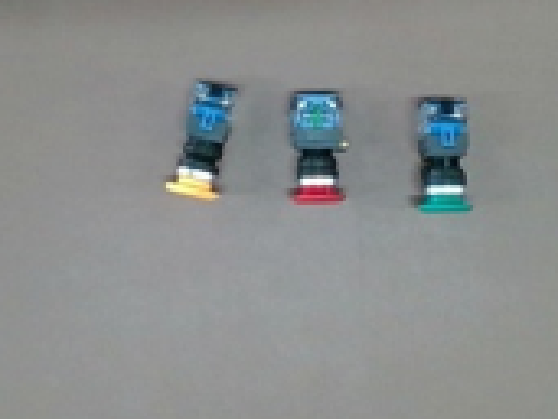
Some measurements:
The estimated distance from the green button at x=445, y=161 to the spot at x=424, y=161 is 2 cm.
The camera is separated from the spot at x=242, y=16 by 60 cm.
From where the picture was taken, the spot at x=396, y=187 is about 61 cm away.
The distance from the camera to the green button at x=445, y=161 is 58 cm.
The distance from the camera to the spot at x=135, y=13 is 60 cm.
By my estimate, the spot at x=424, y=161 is 60 cm from the camera.
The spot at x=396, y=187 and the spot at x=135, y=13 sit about 23 cm from each other.
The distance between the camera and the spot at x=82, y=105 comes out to 61 cm.
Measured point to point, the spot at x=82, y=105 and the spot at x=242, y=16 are 14 cm apart.
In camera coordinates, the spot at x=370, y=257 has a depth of 61 cm.
